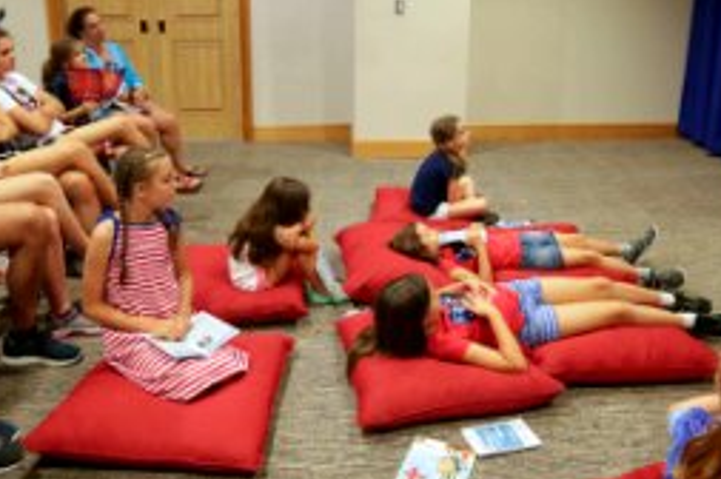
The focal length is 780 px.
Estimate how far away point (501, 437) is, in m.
2.225
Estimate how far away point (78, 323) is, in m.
2.827
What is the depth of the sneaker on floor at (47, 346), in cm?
262.5
